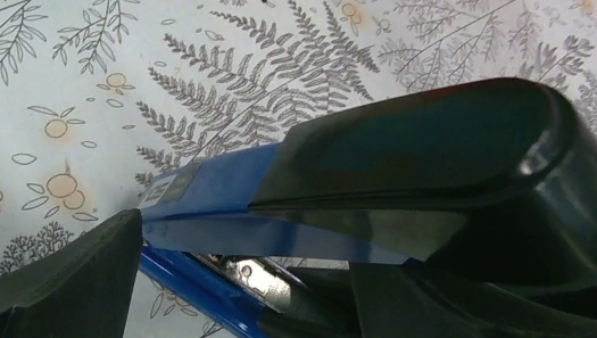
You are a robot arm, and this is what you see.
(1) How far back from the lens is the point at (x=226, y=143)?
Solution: Estimated at 22.5 centimeters.
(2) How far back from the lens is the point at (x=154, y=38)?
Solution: Estimated at 22.1 centimeters.
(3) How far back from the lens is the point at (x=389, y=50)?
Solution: Estimated at 28.6 centimeters.
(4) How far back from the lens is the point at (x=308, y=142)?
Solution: Estimated at 11.8 centimeters.
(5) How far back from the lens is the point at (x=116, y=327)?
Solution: Estimated at 12.0 centimeters.
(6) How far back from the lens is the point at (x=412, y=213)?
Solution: Estimated at 9.2 centimeters.
